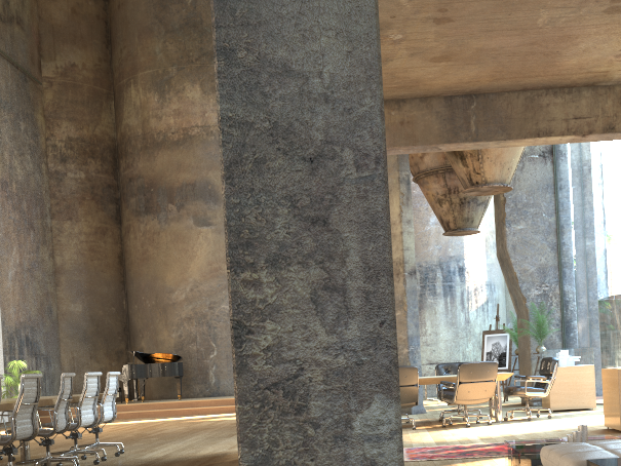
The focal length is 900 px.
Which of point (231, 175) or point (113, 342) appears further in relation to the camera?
point (113, 342)

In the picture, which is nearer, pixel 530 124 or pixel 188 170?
pixel 530 124

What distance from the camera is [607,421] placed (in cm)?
1025

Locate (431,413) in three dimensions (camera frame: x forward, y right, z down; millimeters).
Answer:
(15863, 2171, 3204)

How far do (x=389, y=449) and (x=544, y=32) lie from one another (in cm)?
690

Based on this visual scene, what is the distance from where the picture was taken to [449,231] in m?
19.4

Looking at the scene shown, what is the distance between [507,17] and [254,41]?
6.08 m

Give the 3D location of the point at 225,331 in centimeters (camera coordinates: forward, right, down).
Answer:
(2373, -224, 256)

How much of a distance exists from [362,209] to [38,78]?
24.0 metres

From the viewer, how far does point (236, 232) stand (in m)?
2.47

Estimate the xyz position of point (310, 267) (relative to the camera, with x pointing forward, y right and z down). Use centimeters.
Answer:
(244, 0, 9)

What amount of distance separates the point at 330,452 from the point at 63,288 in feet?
75.8

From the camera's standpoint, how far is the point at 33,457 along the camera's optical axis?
37.3 ft

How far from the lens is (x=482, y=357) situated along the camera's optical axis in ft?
63.1

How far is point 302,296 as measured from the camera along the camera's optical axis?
2432 mm

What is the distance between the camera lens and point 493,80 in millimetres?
9875

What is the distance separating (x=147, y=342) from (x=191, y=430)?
31.9 ft

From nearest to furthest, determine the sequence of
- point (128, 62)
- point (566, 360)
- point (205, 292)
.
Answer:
1. point (205, 292)
2. point (128, 62)
3. point (566, 360)

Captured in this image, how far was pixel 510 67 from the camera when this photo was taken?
373 inches

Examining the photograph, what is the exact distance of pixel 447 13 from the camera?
8.02 metres

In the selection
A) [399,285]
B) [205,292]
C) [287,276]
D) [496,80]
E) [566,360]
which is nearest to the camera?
[287,276]

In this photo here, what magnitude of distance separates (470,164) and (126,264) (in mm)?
13475

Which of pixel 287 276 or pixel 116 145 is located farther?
pixel 116 145
